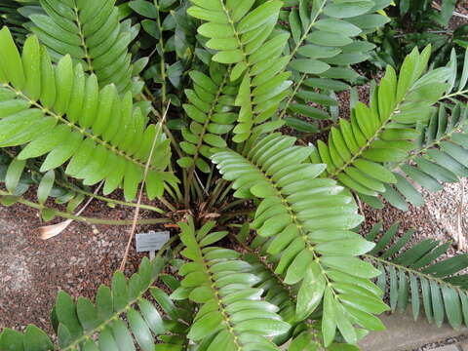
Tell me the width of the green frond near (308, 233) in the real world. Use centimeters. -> 21.7
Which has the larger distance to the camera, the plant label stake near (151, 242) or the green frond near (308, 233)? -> plant label stake
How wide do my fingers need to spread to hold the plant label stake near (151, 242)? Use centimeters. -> 9.5
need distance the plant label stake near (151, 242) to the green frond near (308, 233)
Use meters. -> 0.572
